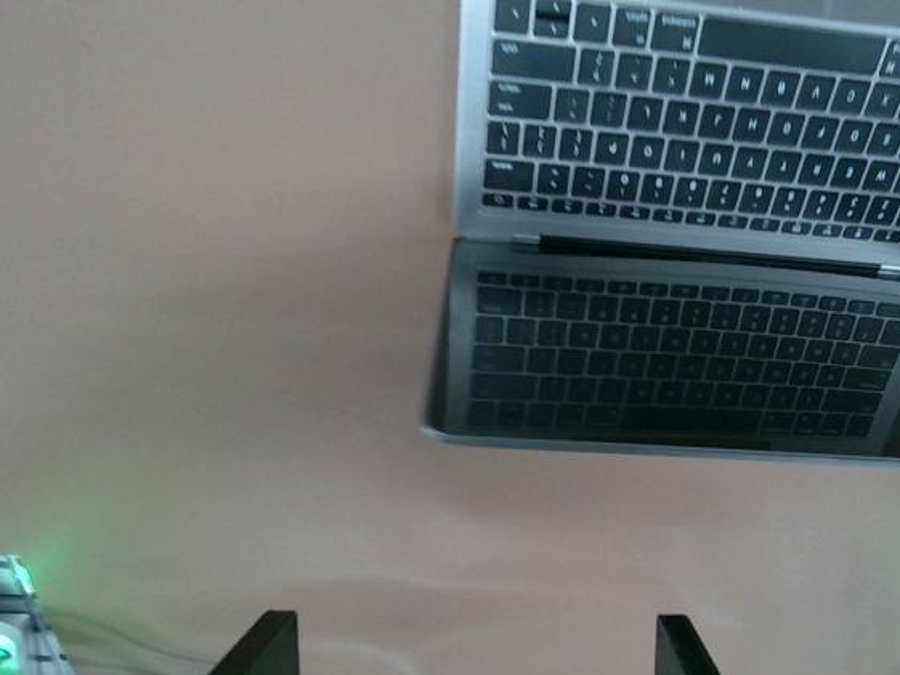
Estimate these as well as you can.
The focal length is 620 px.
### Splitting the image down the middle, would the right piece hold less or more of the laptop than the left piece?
more

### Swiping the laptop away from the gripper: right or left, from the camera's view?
right

